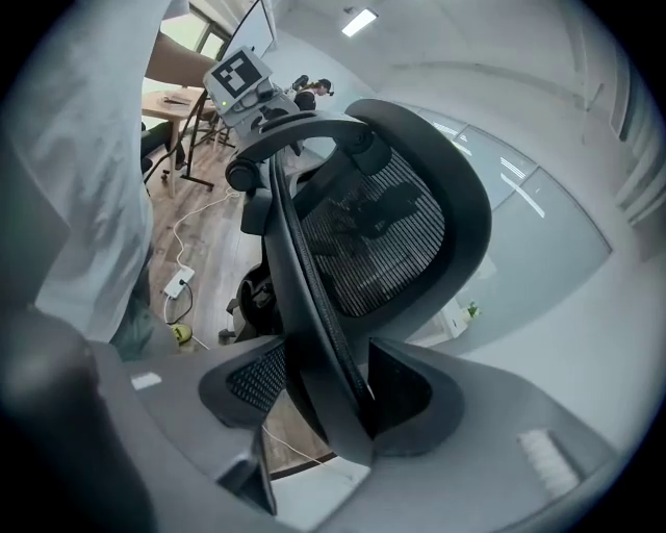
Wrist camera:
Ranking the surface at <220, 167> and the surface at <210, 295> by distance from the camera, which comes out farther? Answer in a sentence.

The surface at <220, 167> is further away.

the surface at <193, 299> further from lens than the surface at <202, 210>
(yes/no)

No.

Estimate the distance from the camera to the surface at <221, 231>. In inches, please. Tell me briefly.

Around 43.8 inches.

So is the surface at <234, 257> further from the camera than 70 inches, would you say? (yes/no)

No.

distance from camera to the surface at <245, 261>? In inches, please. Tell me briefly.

About 43.5 inches from the camera.

